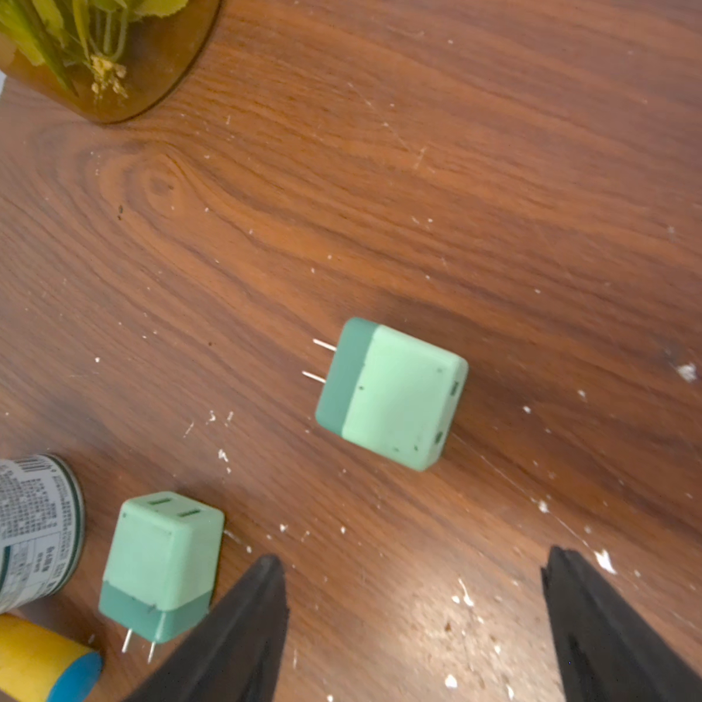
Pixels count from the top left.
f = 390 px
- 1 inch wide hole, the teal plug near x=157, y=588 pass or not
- nope
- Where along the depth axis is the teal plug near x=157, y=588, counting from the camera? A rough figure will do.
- 16 centimeters
